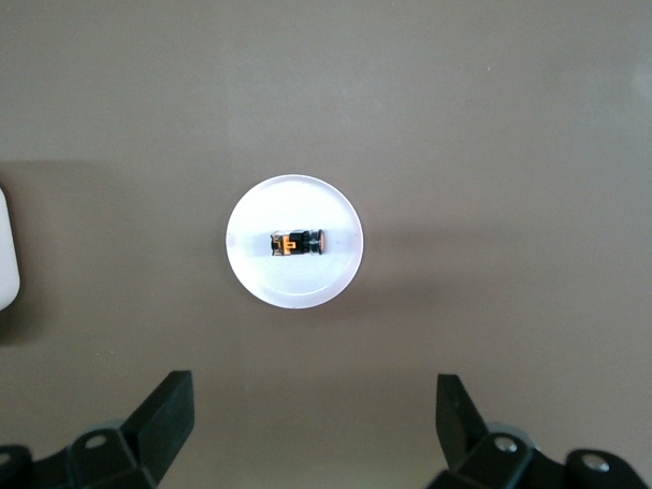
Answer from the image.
* **distance, fingertips to the plate seen at <287, 203> (centimeters):** 42.4
